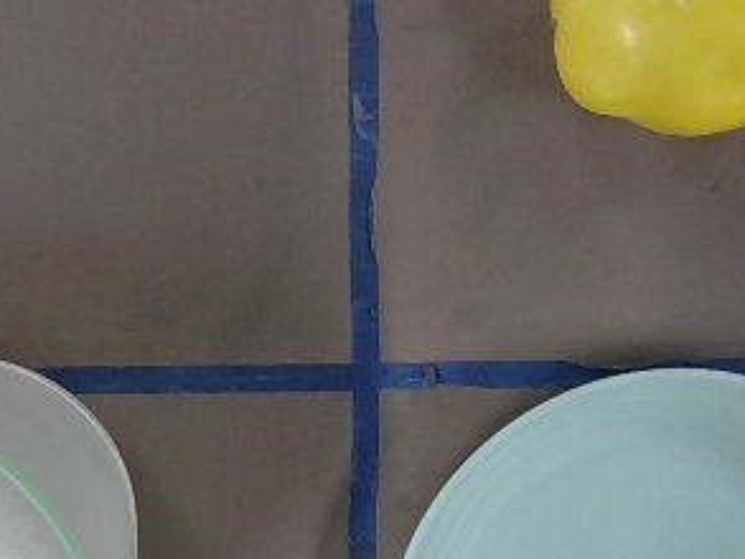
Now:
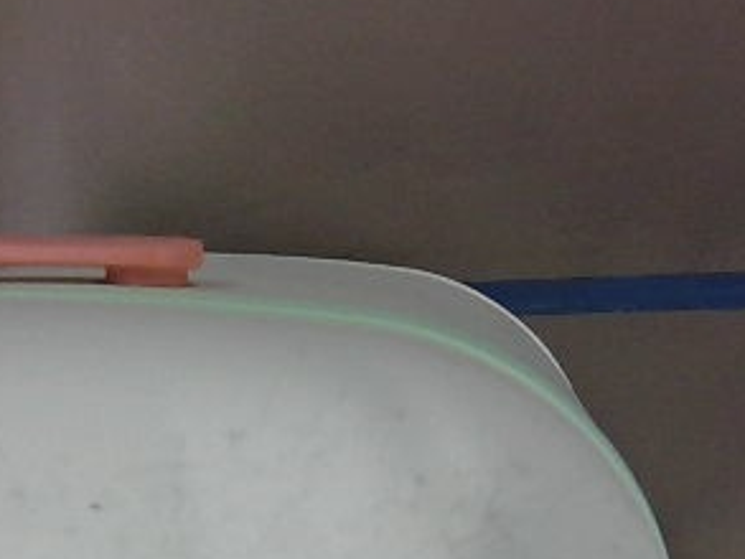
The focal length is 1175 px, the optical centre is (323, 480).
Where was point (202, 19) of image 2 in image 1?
out of view
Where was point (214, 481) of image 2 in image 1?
out of view
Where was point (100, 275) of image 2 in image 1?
out of view
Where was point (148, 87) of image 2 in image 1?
out of view
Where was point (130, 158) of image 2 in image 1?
out of view
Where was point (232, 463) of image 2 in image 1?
out of view
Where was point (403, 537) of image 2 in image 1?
out of view
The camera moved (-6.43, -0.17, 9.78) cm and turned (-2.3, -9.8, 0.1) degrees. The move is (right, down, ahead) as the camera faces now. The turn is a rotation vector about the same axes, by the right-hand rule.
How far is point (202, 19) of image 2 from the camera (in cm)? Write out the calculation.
Same point in image 1: out of view, so can't triangulate
Depth by eye ≈ 32.1 cm
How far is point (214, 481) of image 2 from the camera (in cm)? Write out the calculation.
Same point in image 1: out of view, so can't triangulate
Depth by eye ≈ 16.4 cm
